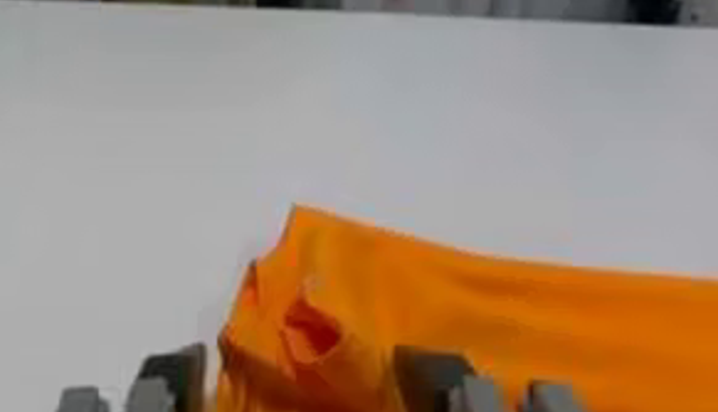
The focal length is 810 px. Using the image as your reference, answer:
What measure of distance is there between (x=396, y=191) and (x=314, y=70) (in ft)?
0.524

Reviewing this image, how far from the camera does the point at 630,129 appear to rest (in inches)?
18.18

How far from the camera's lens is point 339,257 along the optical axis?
0.286 meters

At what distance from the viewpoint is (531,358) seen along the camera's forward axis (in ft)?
0.900

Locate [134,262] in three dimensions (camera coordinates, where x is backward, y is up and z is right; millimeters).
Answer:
(-288, -21, -82)

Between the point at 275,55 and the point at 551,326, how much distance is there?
0.953 ft

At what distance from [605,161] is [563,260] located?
0.355ft

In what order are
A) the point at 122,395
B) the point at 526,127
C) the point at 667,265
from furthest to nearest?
the point at 526,127 → the point at 667,265 → the point at 122,395

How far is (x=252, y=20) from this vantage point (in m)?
0.577

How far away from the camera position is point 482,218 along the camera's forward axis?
0.350 meters

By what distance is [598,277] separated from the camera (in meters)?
0.298

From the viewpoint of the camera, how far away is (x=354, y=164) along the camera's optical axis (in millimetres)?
384

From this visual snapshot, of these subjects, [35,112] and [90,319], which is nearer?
[90,319]

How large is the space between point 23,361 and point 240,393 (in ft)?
0.217

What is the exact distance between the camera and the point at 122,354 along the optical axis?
0.243m

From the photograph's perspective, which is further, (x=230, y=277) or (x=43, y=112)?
(x=43, y=112)

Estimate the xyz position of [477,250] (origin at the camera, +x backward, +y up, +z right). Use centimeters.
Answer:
(-32.6, -1.7, 4.5)

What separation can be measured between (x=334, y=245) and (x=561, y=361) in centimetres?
8.4

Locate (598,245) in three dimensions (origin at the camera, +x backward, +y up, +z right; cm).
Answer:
(-33.9, -1.5, 9.5)

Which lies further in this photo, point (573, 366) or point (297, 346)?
point (573, 366)

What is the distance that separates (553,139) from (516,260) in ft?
0.496

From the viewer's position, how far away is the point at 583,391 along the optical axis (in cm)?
27.0

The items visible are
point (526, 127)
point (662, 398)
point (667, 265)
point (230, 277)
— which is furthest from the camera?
point (526, 127)
